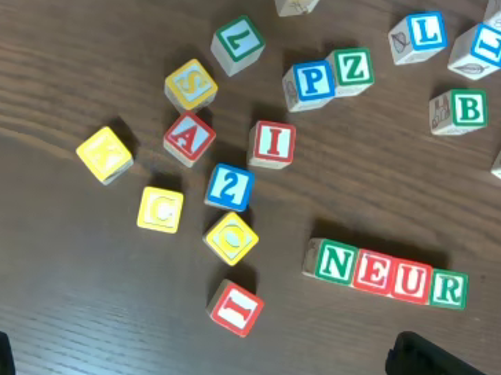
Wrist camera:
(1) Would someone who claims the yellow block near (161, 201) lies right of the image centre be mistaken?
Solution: yes
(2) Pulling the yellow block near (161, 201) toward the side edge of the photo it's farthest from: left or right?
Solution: right
